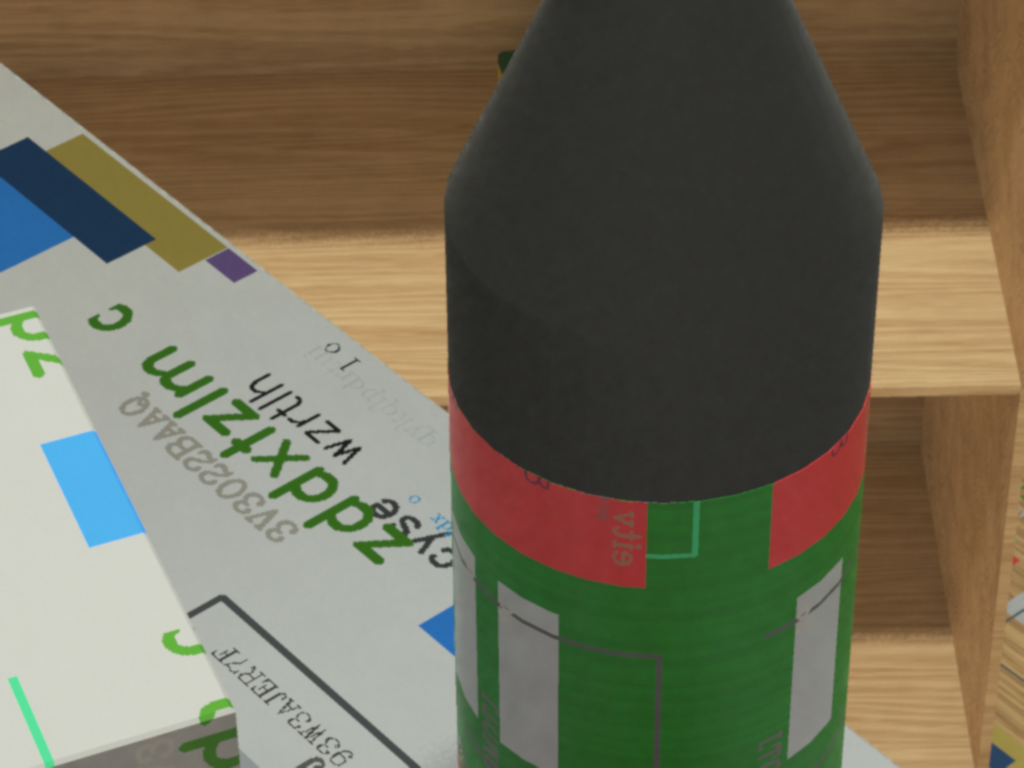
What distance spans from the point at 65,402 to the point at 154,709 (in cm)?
9.2

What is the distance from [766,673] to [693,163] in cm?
11.1

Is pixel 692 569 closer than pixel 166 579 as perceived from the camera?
Yes

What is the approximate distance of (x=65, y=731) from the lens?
2.155ft

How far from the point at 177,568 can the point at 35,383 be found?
0.293 ft

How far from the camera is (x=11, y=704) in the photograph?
2.173 ft

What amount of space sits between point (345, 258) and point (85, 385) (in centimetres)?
96.6

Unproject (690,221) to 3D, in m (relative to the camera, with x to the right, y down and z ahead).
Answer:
(0.029, -0.026, 0.573)

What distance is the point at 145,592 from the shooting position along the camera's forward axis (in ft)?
2.249

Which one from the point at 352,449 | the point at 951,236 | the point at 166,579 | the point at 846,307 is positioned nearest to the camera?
the point at 846,307

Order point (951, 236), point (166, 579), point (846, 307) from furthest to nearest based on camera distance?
point (951, 236)
point (166, 579)
point (846, 307)

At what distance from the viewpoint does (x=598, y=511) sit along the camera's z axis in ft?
1.988

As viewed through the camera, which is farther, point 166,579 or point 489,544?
point 166,579

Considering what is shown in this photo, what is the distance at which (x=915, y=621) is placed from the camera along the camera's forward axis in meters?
2.020

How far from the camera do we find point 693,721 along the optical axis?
637 millimetres

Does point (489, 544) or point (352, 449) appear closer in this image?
point (489, 544)

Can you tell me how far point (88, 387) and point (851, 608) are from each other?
0.867 ft

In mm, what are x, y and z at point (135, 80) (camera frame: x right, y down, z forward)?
(-208, -168, 1944)

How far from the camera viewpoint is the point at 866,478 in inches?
83.23

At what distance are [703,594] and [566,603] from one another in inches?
0.98

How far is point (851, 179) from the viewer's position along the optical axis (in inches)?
23.31

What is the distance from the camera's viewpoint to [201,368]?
86.3 cm

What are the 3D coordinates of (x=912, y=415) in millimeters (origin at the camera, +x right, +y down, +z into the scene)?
(242, 19, 2121)
